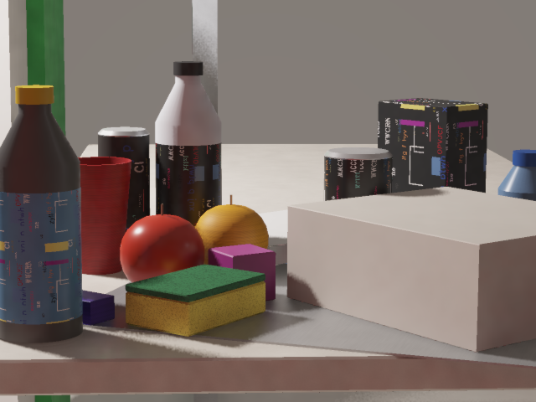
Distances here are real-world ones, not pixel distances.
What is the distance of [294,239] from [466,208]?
0.507 feet

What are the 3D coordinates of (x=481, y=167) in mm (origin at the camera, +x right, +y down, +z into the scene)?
(221, -34, 1421)

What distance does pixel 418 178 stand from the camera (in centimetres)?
140.9

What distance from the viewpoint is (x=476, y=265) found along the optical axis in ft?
3.432

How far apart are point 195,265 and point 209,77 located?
168.6cm

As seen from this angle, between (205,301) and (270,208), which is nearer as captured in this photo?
(205,301)

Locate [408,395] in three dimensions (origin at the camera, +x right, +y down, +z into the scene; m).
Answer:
(0.337, 0.468, 3.282)

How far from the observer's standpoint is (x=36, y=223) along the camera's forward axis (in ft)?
3.485

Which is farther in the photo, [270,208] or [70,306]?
[270,208]

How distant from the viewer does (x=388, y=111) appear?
143.0 centimetres

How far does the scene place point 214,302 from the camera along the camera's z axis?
3.673ft

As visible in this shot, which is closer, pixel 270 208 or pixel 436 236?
pixel 436 236

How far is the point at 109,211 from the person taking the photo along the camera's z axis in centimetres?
132.9

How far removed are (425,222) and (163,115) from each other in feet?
1.157

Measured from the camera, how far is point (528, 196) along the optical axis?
1.309m

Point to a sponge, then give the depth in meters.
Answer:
[195, 299], 1.098 meters

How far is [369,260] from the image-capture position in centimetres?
114.3

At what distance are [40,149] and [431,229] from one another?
318 mm
